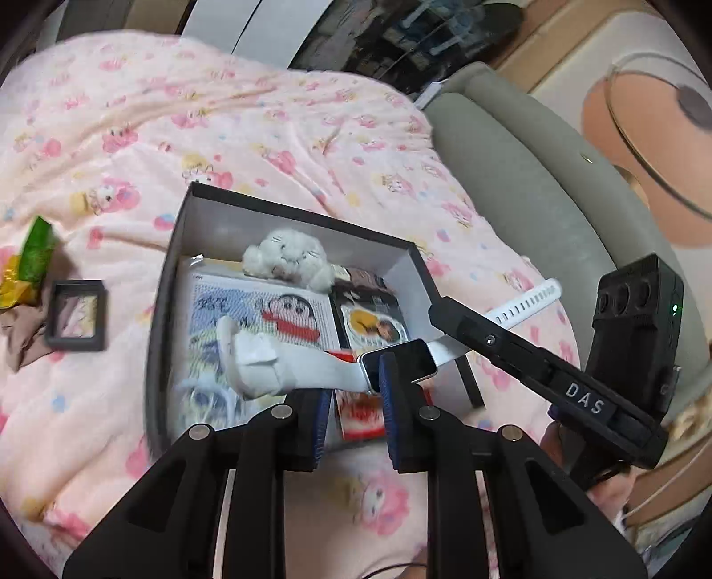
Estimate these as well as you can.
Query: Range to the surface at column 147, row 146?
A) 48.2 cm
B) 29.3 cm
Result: B
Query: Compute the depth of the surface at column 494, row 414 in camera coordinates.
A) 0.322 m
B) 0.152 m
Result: A
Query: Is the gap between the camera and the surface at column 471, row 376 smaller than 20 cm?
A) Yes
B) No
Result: B
